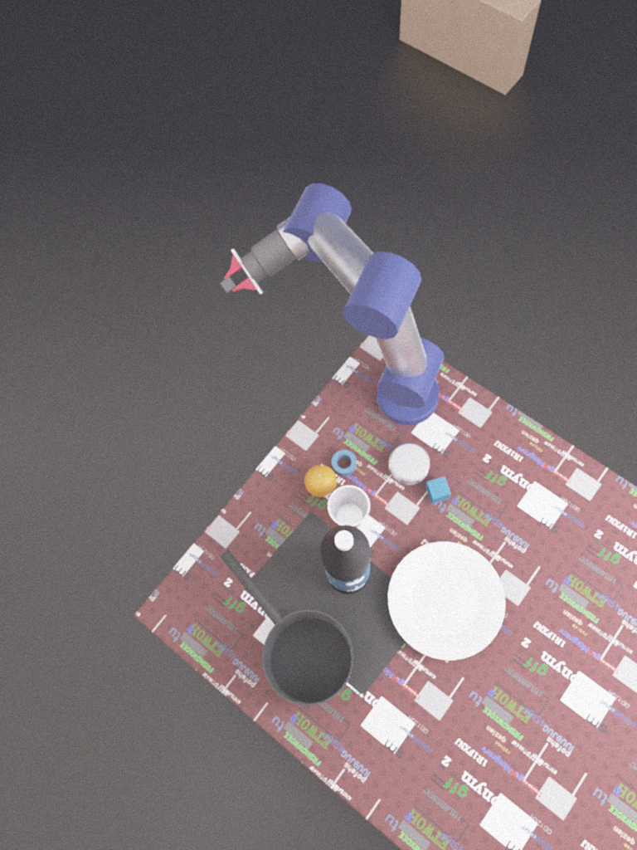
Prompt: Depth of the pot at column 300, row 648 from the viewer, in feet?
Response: 4.9 feet

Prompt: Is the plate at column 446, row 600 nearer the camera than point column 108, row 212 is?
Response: yes

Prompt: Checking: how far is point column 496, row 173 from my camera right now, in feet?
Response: 9.2 feet

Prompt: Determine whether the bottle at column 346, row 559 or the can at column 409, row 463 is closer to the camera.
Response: the bottle

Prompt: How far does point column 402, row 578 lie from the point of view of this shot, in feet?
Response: 5.0 feet

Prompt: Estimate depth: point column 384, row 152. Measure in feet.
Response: 9.5 feet

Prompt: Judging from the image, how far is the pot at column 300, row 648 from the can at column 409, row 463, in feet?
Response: 1.4 feet

